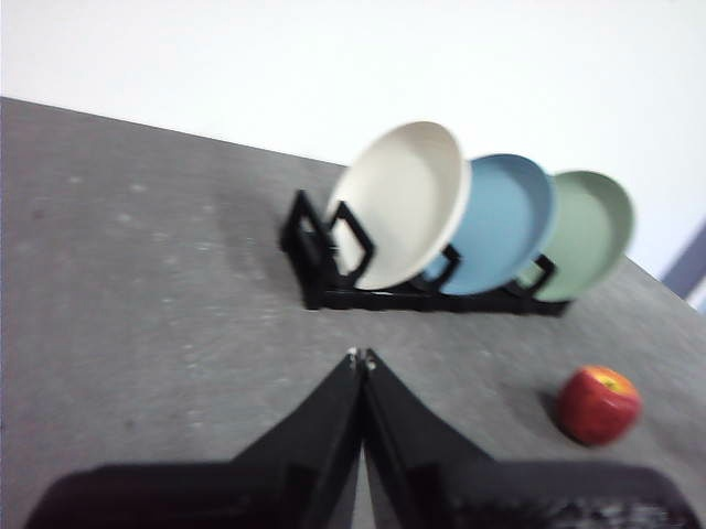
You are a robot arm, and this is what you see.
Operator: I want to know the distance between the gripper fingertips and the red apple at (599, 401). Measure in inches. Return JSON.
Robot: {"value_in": 16.5}
